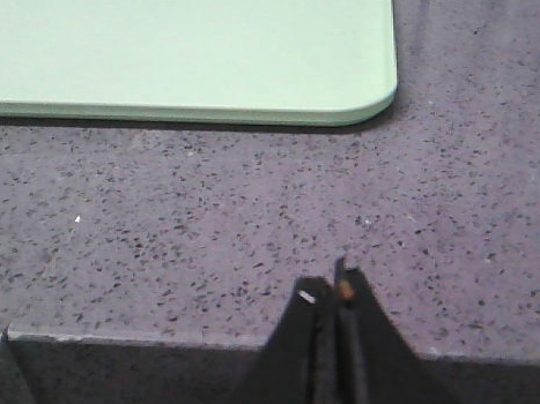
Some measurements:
- Am I to the right of the light-green tray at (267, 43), meaning I should slide left?
- yes
- camera to the light-green tray distance pls
Answer in centimetres. A rough figure will do.
- roughly 37 centimetres
